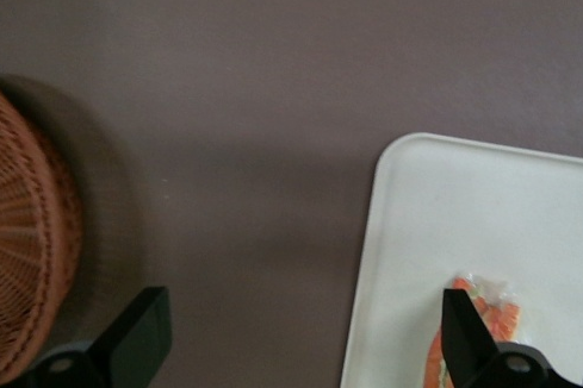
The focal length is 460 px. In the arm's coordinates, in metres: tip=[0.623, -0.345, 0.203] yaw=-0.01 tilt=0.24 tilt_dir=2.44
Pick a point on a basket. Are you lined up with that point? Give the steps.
Basket: at (7, 224)
Going straight down, the gripper lands at: (374, 211)
Gap right in the picture ≈ -0.317 m
Gap up in the picture ≈ -0.014 m
Picture right, in the arm's axes = (cos(yaw), sin(yaw)) = (cos(-0.01), sin(-0.01)) = (1.000, -0.010)
Picture up, in the arm's axes = (-sin(yaw), cos(yaw)) = (0.010, 1.000)
Move = gap right * picture right + gap up * picture up = -0.317 * (1.000, -0.010) + (-0.014) * (0.010, 1.000) = (-0.317, -0.011) m
Target = tip + move = (0.623, -0.345) + (-0.317, -0.011) = (0.306, -0.356) m
Length of the move = sqrt((-0.317)^2 + (-0.011)^2) = 0.317 m
Lined up (within 0.02 m)? 0.317 >= 0.02, so no
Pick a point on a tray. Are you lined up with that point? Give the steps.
Tray: at (580, 237)
Going straight down, the gripper lands at: (374, 211)
Gap right in the picture ≈ 0.148 m
Gap up in the picture ≈ -0.018 m
Picture right, in the arm's axes = (cos(yaw), sin(yaw)) = (cos(-0.01), sin(-0.01)) = (1.000, -0.010)
Picture up, in the arm's axes = (-sin(yaw), cos(yaw)) = (0.010, 1.000)
Move = gap right * picture right + gap up * picture up = 0.148 * (1.000, -0.010) + (-0.018) * (0.010, 1.000) = (0.148, -0.019) m
Target = tip + move = (0.623, -0.345) + (0.148, -0.019) = (0.771, -0.364) m
Length of the move = sqrt(0.148^2 + (-0.019)^2) = 0.149 m
Lined up (within 0.02 m)? 0.149 >= 0.02, so no
